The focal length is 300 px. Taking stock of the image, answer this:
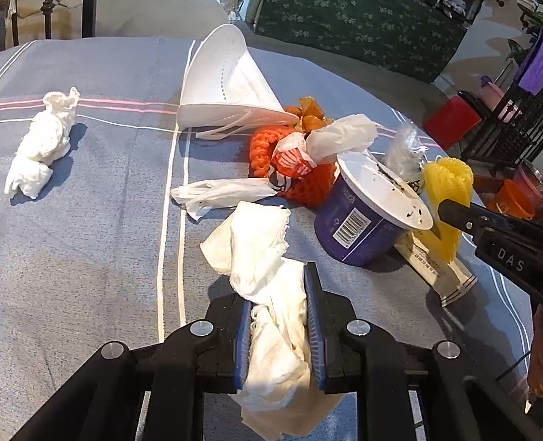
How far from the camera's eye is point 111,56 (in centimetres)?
33.7

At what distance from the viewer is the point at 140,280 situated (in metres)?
0.182

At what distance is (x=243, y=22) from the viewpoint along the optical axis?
201.9 centimetres

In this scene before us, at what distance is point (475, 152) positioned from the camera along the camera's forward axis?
135.7cm

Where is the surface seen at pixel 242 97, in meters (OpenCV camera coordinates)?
(-0.033, -0.133, 0.302)

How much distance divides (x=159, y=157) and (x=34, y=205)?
0.399 feet

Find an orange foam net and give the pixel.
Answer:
(266, 152)

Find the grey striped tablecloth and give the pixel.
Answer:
(15, 260)

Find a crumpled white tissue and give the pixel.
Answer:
(256, 240)

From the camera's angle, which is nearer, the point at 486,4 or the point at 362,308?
the point at 362,308

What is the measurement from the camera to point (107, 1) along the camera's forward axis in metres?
0.868

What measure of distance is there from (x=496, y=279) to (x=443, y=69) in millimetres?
2955

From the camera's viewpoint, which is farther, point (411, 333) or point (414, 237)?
point (414, 237)

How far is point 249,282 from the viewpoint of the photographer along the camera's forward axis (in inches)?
4.06

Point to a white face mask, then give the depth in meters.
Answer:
(227, 82), 0.301 meters

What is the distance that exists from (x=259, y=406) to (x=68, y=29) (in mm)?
1427

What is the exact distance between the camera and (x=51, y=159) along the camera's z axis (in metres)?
0.203

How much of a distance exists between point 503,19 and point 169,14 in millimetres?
2697

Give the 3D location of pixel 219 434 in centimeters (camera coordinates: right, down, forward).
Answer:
(-3.0, 12.2, 13.5)

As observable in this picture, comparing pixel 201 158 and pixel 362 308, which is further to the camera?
pixel 201 158

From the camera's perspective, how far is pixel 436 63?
2.223 m
